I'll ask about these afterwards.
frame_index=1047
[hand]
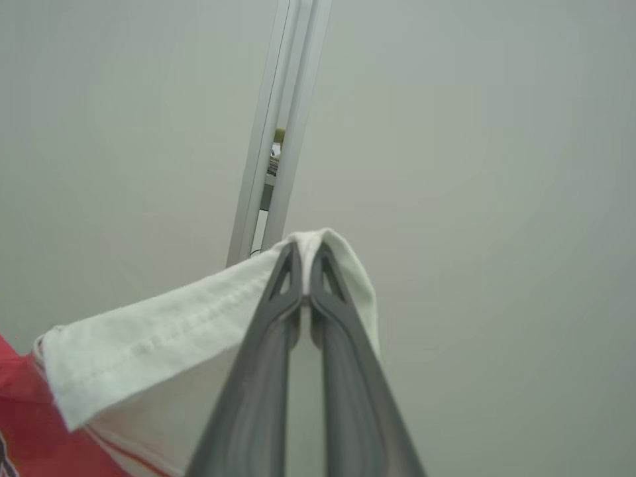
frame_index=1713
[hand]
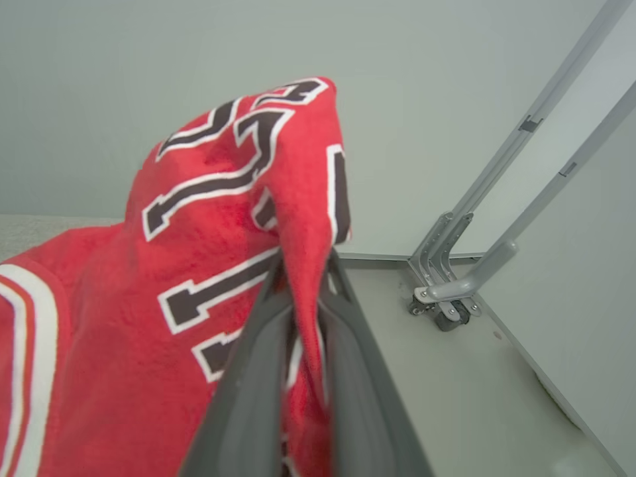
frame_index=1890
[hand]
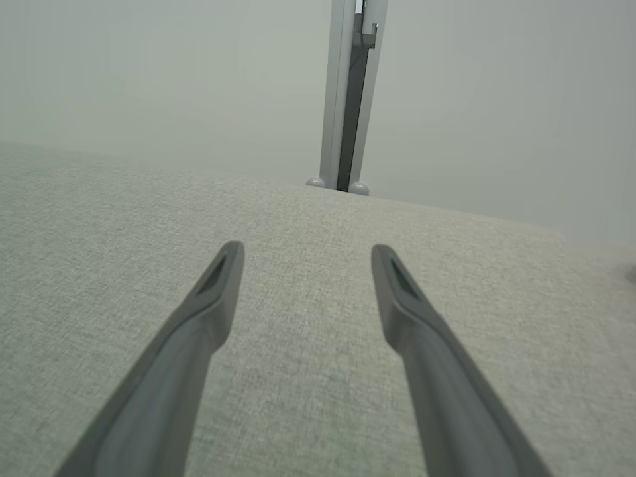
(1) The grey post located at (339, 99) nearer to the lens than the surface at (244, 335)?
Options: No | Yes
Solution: No
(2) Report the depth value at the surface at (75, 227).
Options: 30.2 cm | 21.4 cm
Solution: 21.4 cm
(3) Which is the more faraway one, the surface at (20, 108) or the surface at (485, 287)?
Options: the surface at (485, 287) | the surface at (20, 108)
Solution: the surface at (20, 108)
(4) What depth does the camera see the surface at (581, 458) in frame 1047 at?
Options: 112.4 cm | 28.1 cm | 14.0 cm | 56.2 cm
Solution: 56.2 cm
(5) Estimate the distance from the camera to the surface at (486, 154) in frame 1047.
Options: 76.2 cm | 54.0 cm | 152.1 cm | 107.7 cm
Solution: 54.0 cm
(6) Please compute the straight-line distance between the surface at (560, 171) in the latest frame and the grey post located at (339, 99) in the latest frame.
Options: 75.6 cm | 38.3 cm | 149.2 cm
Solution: 38.3 cm
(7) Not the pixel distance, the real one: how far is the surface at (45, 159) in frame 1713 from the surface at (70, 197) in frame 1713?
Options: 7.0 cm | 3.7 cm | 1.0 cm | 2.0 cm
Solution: 7.0 cm
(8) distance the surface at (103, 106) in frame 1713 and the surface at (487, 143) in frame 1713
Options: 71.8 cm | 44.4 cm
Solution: 71.8 cm
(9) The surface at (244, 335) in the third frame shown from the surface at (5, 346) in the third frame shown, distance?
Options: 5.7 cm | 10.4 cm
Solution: 10.4 cm
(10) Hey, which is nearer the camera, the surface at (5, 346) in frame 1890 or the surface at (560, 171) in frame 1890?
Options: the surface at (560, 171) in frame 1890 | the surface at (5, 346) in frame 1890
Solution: the surface at (5, 346) in frame 1890
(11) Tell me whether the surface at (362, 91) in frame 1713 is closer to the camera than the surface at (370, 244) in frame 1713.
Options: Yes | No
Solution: Yes
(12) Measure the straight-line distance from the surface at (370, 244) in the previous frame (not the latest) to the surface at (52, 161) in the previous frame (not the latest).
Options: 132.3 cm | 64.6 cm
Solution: 64.6 cm
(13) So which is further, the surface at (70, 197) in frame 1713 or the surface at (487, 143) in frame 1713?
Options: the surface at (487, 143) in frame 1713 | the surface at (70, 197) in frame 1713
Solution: the surface at (487, 143) in frame 1713
